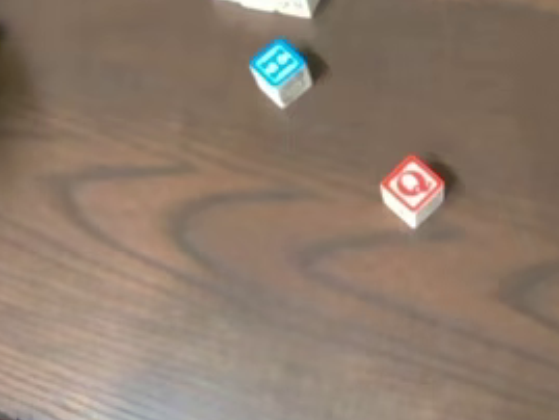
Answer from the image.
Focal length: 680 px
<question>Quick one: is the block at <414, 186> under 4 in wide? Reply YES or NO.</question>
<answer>YES</answer>
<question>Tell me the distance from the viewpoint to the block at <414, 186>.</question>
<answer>43.3 cm.</answer>
